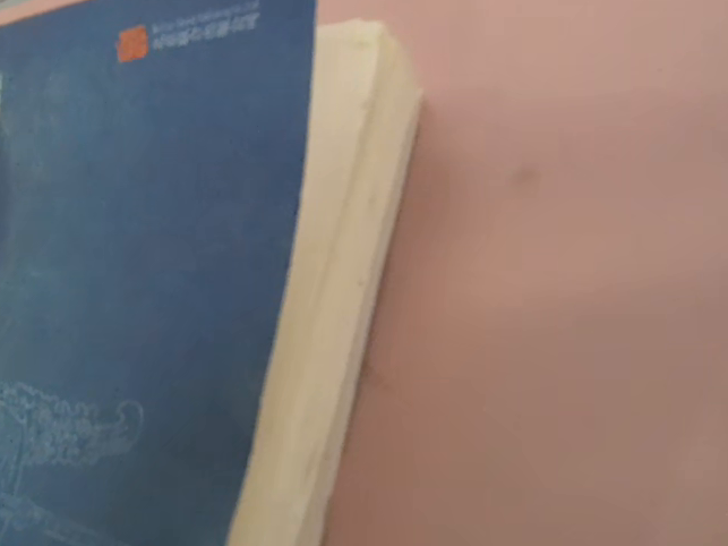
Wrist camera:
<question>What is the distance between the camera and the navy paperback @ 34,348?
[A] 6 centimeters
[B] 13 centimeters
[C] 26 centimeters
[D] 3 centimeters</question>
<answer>[B] 13 centimeters</answer>
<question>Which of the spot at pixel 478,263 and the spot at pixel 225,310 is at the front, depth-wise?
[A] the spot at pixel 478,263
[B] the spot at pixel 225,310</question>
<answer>[B] the spot at pixel 225,310</answer>
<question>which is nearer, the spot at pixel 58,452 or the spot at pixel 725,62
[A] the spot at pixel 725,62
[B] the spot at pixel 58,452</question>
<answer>[B] the spot at pixel 58,452</answer>
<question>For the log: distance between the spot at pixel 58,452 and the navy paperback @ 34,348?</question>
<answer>2 centimeters</answer>
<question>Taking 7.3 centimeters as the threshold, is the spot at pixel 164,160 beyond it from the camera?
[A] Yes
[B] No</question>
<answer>[A] Yes</answer>
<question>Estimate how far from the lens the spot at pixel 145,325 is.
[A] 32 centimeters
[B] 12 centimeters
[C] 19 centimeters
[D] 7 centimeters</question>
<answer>[B] 12 centimeters</answer>
